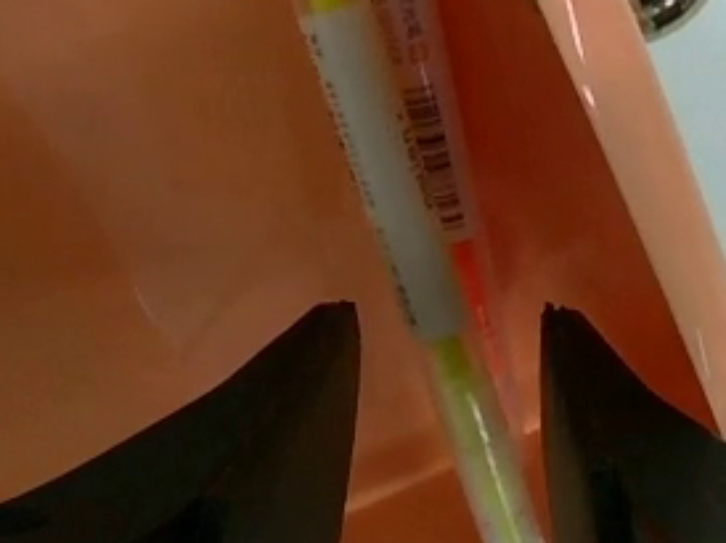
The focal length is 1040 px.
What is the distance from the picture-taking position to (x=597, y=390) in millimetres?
108

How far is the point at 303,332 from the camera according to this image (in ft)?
0.440

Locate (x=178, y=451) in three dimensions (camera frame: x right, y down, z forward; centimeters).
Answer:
(-1.6, 1.6, 9.5)

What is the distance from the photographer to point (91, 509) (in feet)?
0.266

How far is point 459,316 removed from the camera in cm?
15.1

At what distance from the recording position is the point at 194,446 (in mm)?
96

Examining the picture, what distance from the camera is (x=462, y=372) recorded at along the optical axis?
0.501ft

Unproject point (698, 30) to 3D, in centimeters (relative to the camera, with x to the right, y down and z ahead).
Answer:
(11.2, -8.1, 33.3)

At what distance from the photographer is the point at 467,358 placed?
152 millimetres

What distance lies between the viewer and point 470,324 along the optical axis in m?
0.152

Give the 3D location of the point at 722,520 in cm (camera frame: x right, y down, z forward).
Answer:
(2.5, 1.8, 7.2)

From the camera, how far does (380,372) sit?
0.622ft
